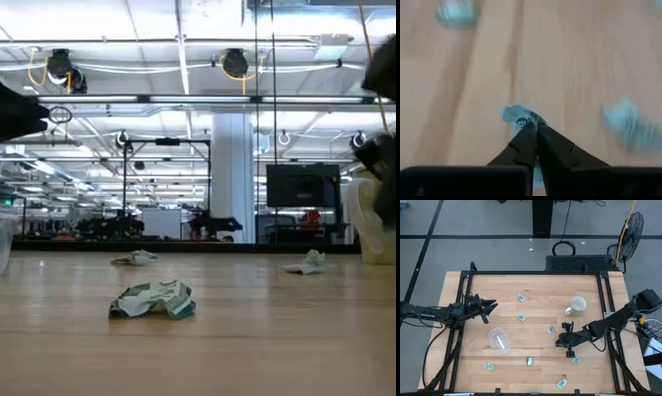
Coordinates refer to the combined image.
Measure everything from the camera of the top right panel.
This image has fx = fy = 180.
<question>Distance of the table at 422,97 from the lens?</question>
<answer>166 mm</answer>
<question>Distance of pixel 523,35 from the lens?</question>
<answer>208 mm</answer>
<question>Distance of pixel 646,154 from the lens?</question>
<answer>155 mm</answer>
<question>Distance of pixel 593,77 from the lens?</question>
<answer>187 mm</answer>
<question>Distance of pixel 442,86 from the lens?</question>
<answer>173 mm</answer>
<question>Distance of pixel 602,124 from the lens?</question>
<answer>165 mm</answer>
